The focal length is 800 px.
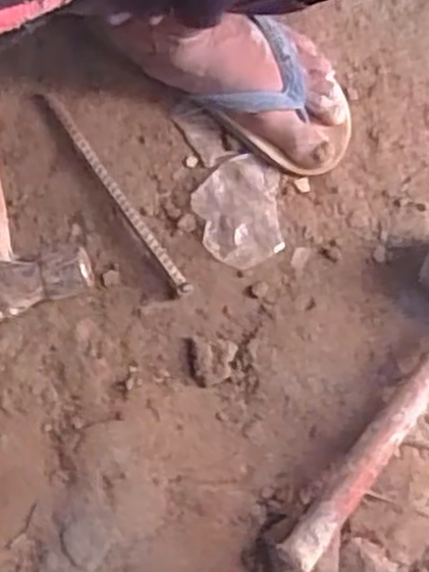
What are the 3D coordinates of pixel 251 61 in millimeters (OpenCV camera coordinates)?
(30, -185, 656)

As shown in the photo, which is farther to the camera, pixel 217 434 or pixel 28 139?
pixel 28 139

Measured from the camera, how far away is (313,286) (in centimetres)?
66.1

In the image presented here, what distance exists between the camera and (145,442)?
24.32 inches

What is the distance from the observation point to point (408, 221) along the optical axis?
2.253 ft

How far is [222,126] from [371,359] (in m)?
0.236

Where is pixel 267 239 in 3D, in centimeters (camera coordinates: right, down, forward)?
(4.5, -4.0, 67.1)

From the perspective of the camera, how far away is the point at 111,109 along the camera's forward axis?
2.275 feet

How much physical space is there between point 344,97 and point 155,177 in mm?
184

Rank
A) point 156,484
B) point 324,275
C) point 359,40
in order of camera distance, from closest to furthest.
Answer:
point 156,484 → point 324,275 → point 359,40

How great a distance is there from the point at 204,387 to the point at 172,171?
188mm

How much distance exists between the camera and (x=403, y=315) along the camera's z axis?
0.653m

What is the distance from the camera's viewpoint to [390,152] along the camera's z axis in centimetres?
70.3

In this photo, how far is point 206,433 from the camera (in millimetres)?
619

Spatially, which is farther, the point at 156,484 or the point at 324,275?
the point at 324,275

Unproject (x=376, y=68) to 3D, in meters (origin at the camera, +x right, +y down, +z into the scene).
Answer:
(0.149, -0.199, 0.727)

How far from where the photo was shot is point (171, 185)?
686mm

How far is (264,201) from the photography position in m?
0.680

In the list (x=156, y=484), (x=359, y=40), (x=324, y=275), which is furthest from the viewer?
(x=359, y=40)

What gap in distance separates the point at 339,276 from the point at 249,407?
13.3 centimetres

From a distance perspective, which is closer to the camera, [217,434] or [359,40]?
[217,434]

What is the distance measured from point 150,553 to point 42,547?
0.082 metres

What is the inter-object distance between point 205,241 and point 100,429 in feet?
0.573
